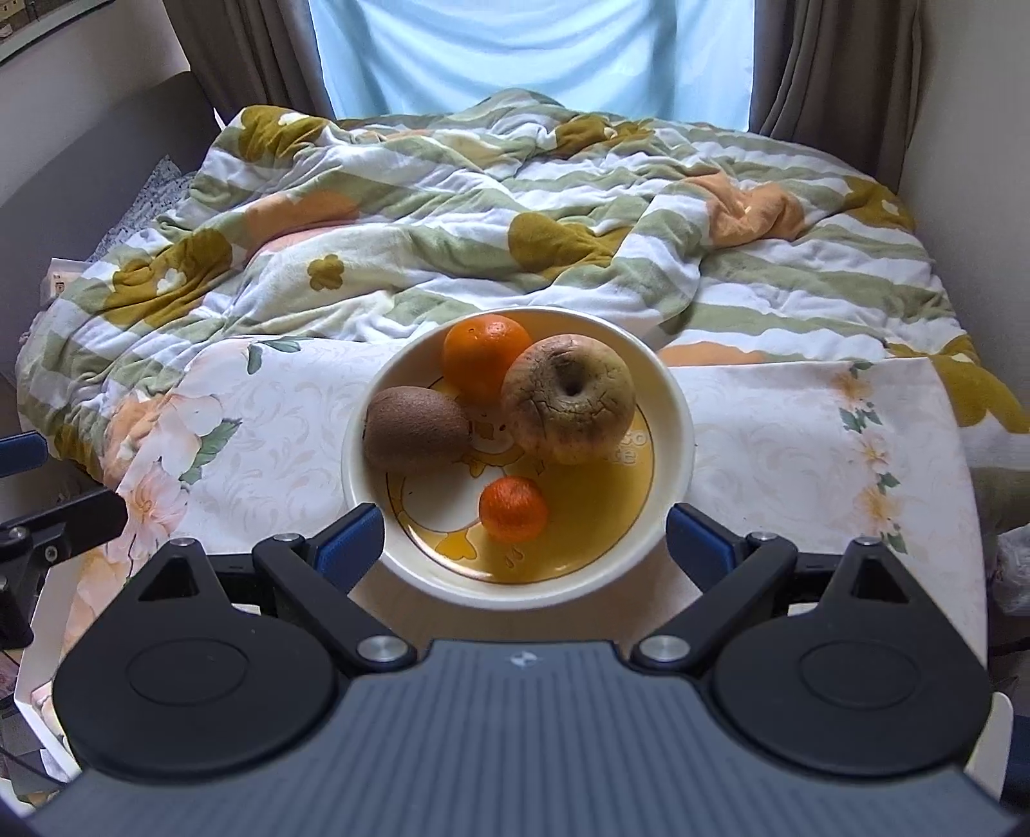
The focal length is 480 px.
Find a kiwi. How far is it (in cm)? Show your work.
Position in the image: (416, 431)
Endpoints: (364, 430), (470, 430)
Apparent size = 470 − 364 = 106 px
Physical size ≈ 6.1 cm
Depth = focal length × physical size ÷ apparent size = 480 × 6.1 ÷ 106 = 27.6 cm
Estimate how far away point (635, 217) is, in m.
0.729
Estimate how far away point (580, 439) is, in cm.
23.4
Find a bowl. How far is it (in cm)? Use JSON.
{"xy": [606, 533], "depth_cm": 24.5}
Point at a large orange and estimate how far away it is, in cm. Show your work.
Position in the image: (481, 347)
Endpoints: (458, 391), (502, 316)
Apparent size = √((502 − 458)² + (391 − 316)²) = 87 px
Physical size ≈ 5.2 cm
Depth = focal length × physical size ÷ apparent size = 480 × 5.2 ÷ 87 = 28.7 cm
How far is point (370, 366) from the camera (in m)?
0.350
